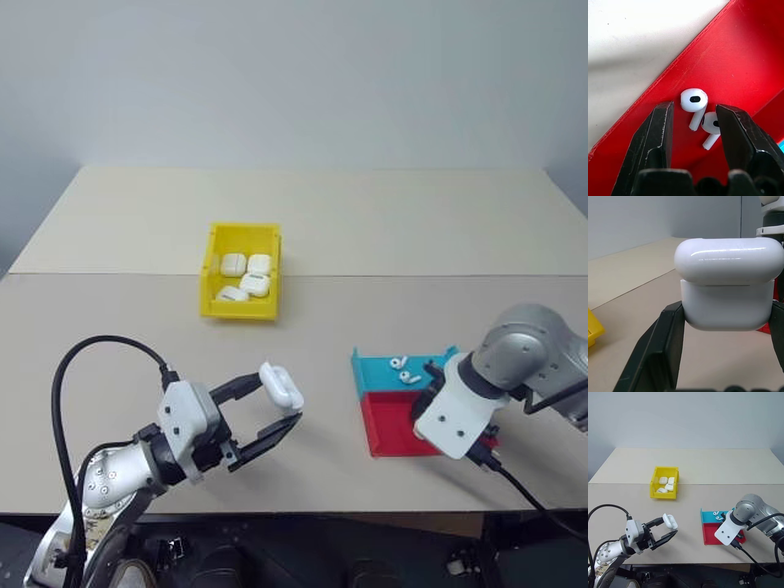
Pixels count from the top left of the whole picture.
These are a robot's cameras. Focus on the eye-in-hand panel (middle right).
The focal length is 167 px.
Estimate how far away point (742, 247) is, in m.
0.07
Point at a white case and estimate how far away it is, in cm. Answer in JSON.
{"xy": [728, 284], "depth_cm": 7.6}
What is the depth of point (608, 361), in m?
0.20
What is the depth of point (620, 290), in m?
0.37
